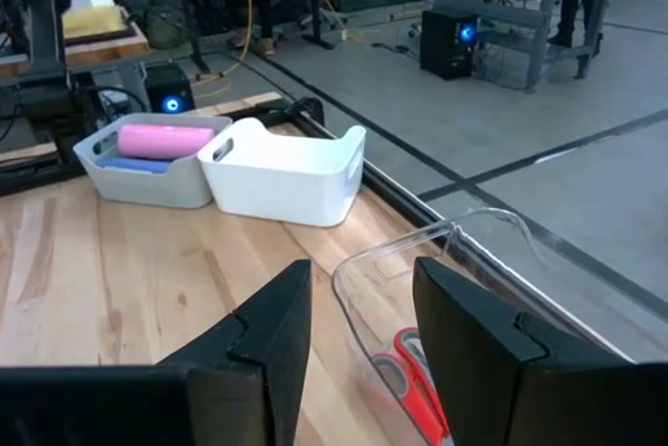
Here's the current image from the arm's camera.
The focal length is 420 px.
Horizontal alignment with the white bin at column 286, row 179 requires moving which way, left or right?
left
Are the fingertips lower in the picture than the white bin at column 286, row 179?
yes
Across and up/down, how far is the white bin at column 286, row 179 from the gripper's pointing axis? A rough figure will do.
left 6 centimetres, down 8 centimetres
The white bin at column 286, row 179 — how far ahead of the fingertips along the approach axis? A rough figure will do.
38 centimetres
